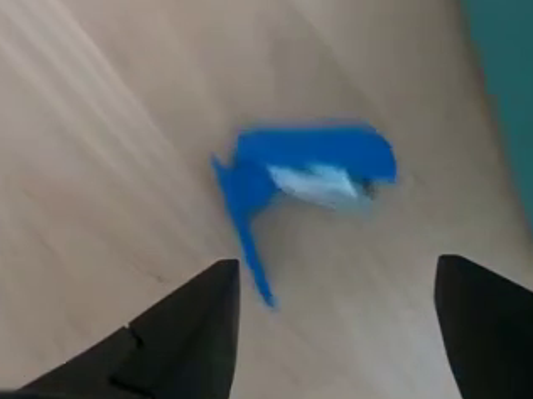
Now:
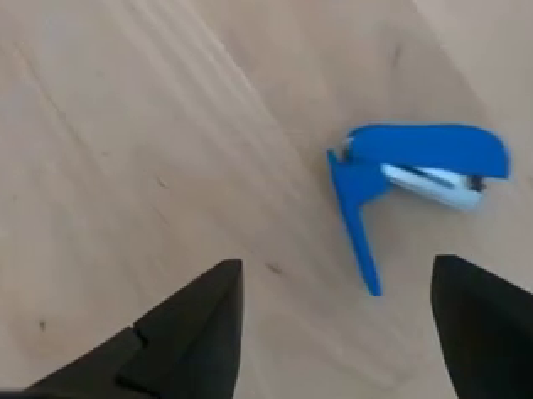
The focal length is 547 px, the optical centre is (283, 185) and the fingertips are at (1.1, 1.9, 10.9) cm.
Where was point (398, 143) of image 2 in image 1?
[287, 144]
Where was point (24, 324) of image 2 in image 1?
out of view
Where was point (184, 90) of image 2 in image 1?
[58, 97]
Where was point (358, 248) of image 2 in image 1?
[251, 258]
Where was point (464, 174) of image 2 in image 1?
[354, 175]
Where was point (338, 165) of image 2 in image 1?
[225, 171]
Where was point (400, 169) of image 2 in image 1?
[290, 172]
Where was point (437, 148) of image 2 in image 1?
[326, 148]
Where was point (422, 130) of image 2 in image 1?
[310, 129]
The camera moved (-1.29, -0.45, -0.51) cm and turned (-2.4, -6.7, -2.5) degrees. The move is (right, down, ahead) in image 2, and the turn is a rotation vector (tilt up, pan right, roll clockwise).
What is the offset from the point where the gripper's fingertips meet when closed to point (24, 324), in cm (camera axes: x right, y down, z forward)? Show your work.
Same point in image 1: out of view, so can't triangulate
Estimated depth ~ 14.7 cm
Right of the camera = (x - centre x) * depth / focal length = (24 - 283) * 14.7 / 547 = -7.0 cm
Down from the camera = (y - centre y) * depth / focal length = (324 - 185) * 14.7 / 547 = 3.7 cm
From the fingertips = (right, down, depth) - fingertips = (-7.0, 3.7, 14.7) - (1.1, 1.9, 10.9) = (-8.1, 1.8, 3.8) cm
Between the fingers? no
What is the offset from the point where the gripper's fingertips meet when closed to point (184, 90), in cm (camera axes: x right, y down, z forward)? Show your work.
Same point in image 1: (58, 97)
Lens distortion: small
With the camera's turn undone = (58, 97) rotated by (2.4, 6.7, 2.5) degrees = (133, 69)
Parallax in x = 133 - 184 = -51 px
Pixels from centre = 133 - 283 = -150 px
Depth = (focal length * move right - pixels from centre * move ahead) / parallax = (547 * (-1.29) - (-150) * (-0.51)) / (-51) = (-705.63 - 76.5) / (-51) = -782.13 / (-51) = 15.3 cm
Right of the camera = (x - centre x) * depth / focal length = (184 - 283) * 15.3 / 547 = -2.8 cm
Down from the camera = (y - centre y) * depth / focal length = (90 - 185) * 15.3 / 547 = -2.7 cm
From the fingertips = (right, down, depth) - fingertips = (-2.8, -2.7, 15.3) - (1.1, 1.9, 10.9) = (-3.9, -4.6, 4.4) cm
Between the fingers? no
